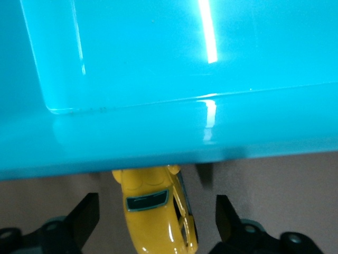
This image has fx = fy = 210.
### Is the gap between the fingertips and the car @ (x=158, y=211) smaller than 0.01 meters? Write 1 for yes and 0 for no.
0

